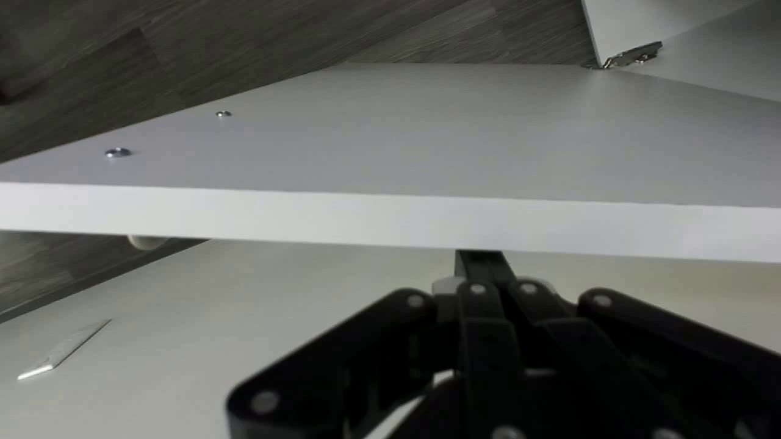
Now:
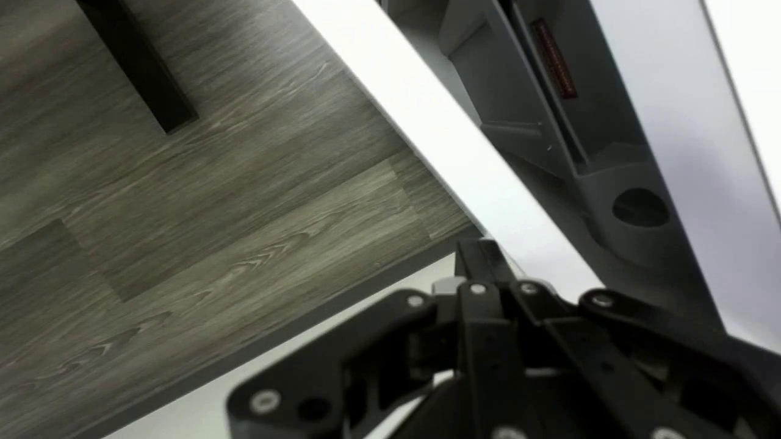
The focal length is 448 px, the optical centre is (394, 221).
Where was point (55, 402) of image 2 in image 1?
hidden
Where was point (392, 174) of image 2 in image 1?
[491, 11]
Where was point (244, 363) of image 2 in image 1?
hidden
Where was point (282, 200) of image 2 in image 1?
[367, 30]
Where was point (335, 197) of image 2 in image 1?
[424, 32]
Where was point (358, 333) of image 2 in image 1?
on the gripper
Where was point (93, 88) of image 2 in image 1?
out of view
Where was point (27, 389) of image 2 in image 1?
hidden
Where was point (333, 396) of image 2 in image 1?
on the gripper
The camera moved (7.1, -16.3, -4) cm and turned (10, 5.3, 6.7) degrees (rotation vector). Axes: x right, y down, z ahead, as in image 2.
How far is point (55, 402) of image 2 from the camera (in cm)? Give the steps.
Match in image 1: hidden, so can't triangulate
Depth by eye ≈ 105.5 cm
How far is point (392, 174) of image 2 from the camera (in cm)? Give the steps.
Match in image 1: (491, 11)
Lens distortion: small
With the camera's turn undone = (491, 11) rotated by (-10, -5.3, -6.7) degrees = (425, 95)
Disparity in y = 95 − 174 = -79 px
Pixels from centre = 95 − 221 = -126 px
Depth = (focal length × move down − pixels from centre × move ahead) / disparity = (448 × (-16.3) − (-126) × (-4)) / (-79) = (-7302.4 − 504) / (-79) = -7806.4 / (-79) = 98.8 cm
